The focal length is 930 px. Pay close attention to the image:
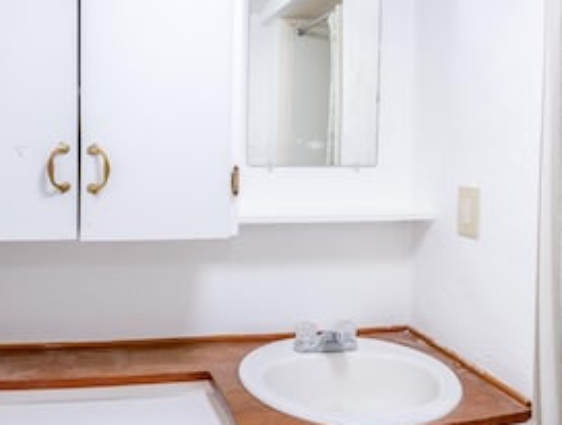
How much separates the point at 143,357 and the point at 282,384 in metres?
0.35

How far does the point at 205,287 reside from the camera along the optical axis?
2440 mm

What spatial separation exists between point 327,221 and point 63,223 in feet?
2.19

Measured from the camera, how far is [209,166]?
207cm

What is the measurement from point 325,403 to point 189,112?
760 mm

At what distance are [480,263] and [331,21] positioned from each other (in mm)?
768

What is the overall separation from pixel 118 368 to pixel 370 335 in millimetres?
698

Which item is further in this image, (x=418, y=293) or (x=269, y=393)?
(x=418, y=293)

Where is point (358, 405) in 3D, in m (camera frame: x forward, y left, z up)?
(2.25, -0.19, -0.47)

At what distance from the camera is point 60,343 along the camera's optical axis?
2.34 metres

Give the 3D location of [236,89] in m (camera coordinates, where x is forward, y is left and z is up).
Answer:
(2.08, 0.09, 0.26)

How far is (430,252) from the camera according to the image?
244 cm

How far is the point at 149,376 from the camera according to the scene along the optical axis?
84.5 inches

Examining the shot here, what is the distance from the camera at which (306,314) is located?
2510 mm

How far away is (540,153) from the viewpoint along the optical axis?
189cm

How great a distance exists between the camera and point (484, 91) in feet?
6.98

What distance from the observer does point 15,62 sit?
2.00m

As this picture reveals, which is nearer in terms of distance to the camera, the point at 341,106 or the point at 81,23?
the point at 81,23

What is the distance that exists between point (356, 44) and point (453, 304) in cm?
74

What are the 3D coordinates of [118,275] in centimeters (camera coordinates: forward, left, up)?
(238, 40, -16)

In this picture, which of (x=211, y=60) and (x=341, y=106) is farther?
(x=341, y=106)
